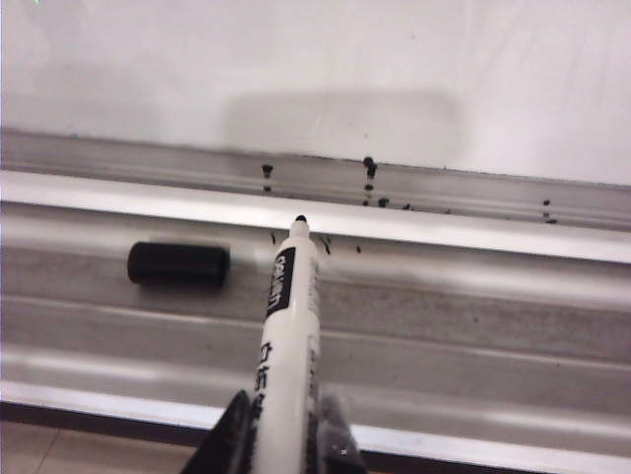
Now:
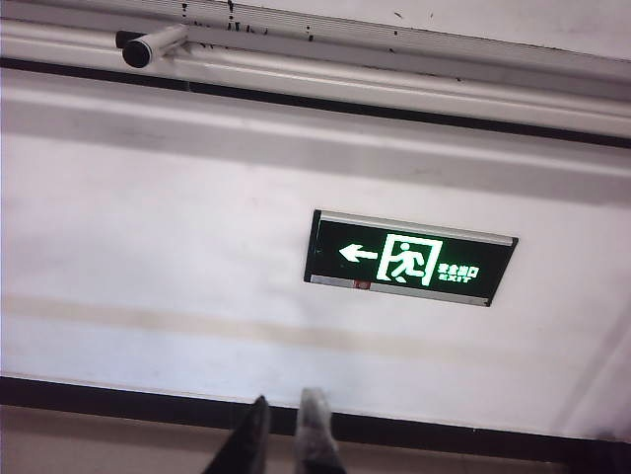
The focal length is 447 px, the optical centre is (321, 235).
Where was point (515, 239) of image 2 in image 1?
out of view
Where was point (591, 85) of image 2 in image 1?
out of view
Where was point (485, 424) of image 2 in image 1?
out of view
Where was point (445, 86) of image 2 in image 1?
out of view
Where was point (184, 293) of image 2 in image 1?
hidden
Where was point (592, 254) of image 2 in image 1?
out of view
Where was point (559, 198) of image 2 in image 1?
out of view
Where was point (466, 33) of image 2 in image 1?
out of view
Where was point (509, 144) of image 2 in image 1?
out of view
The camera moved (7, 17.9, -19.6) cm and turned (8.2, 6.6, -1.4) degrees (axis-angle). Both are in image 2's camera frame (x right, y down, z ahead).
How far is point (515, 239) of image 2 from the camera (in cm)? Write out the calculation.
In image 1: out of view, so can't triangulate
Depth by eye: about 72.6 cm
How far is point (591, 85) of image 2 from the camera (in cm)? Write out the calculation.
In image 1: out of view, so can't triangulate
Depth by eye: about 37.8 cm
